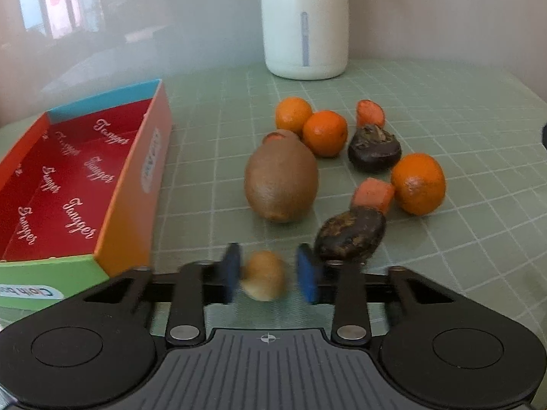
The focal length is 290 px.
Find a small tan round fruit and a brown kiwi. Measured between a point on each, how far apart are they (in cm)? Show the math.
Small tan round fruit: at (263, 282), depth ≈ 12.5 cm
Brown kiwi: at (282, 174), depth ≈ 16.8 cm
Offset in the image plane ≈ 5.2 cm
Depth offset = 16.8 - 12.5 = 4.3 cm
Distance = √(offset in the image plane² + depth offset²) = √(5.2² + 4.3²) = 6.7 cm
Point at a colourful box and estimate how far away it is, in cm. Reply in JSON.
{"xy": [62, 217], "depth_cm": 19.9}
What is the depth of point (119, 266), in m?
0.122
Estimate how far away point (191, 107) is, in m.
0.339
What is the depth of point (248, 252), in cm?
17.0
